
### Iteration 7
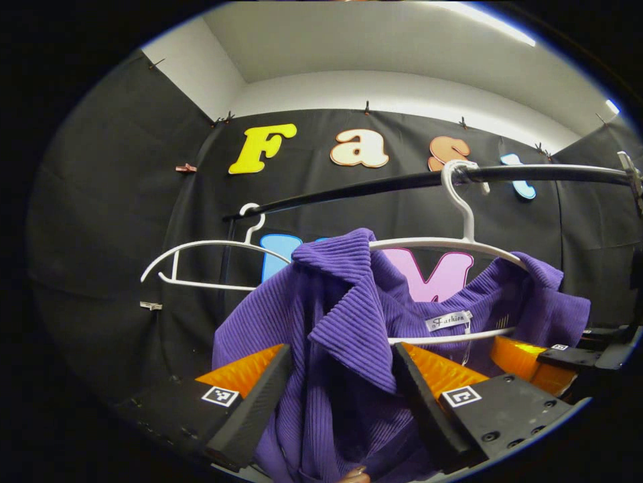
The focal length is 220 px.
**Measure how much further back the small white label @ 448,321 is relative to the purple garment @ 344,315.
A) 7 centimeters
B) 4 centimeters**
A) 7 centimeters


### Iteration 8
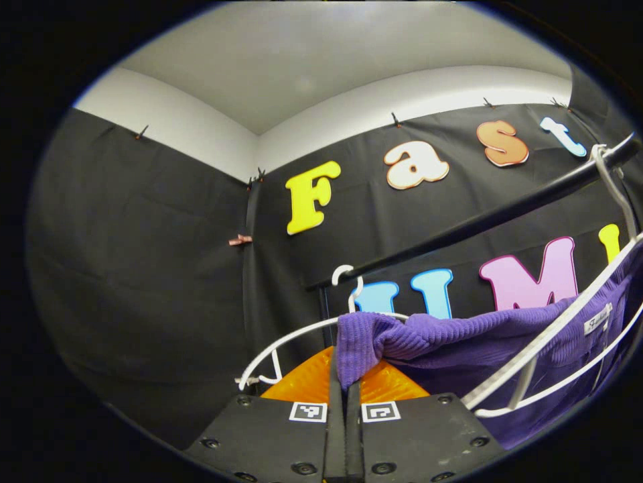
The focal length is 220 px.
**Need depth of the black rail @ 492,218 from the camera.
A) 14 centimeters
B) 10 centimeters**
A) 14 centimeters

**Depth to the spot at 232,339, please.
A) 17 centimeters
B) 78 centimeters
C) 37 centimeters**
B) 78 centimeters

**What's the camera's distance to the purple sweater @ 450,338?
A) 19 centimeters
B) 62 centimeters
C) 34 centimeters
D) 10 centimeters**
D) 10 centimeters

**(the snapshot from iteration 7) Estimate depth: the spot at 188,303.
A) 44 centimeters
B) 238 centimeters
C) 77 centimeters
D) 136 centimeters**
C) 77 centimeters

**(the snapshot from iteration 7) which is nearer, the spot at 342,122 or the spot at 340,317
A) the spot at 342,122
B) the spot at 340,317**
B) the spot at 340,317

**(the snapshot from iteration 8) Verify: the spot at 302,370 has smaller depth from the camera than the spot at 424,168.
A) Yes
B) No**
A) Yes

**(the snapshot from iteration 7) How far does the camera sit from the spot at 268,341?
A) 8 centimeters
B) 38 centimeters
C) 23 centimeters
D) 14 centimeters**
D) 14 centimeters

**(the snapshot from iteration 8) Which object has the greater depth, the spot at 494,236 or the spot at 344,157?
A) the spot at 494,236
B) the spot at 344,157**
B) the spot at 344,157

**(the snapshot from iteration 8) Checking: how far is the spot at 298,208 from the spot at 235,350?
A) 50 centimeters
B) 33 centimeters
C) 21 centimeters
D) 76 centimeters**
D) 76 centimeters

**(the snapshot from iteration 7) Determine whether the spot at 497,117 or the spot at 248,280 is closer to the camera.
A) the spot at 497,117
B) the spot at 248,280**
B) the spot at 248,280

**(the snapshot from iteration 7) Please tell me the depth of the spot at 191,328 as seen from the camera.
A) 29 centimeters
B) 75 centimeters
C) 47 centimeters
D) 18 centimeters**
B) 75 centimeters

